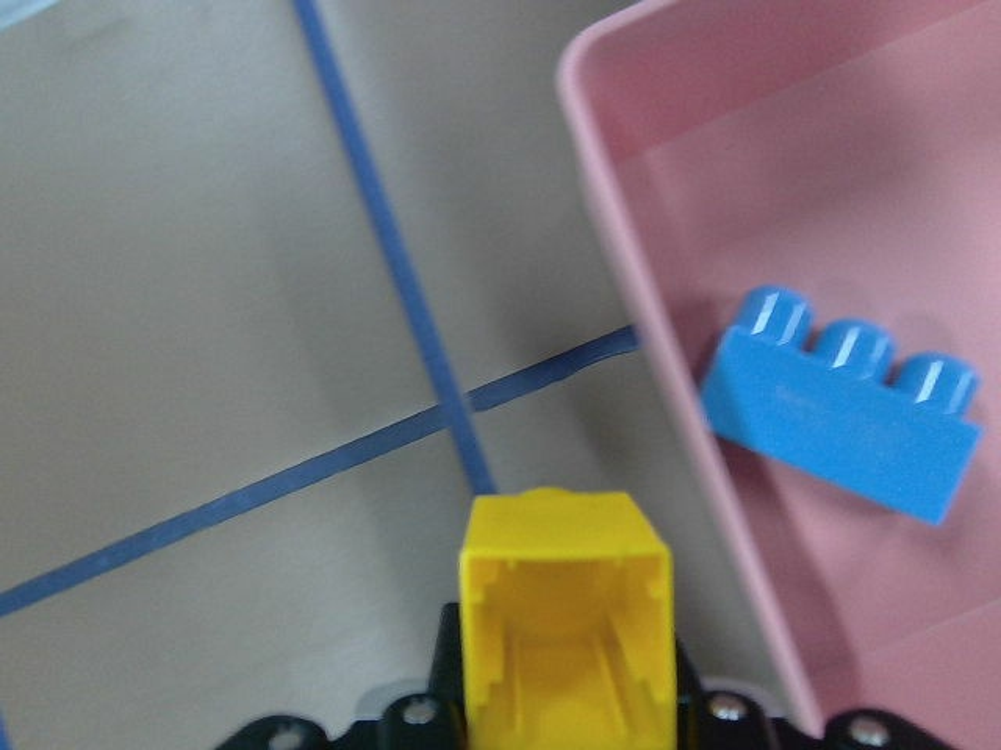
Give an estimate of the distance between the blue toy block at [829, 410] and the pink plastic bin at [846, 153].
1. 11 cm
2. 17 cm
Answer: 1
